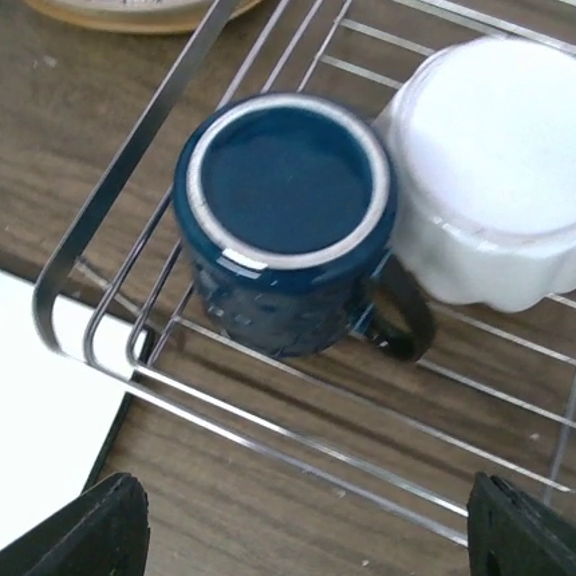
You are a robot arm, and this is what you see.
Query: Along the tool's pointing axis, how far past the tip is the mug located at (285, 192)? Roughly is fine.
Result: 0.11 m.
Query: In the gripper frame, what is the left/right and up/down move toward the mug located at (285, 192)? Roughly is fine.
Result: Left 0.01 m, up 0.03 m.
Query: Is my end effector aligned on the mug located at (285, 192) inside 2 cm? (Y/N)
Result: N.
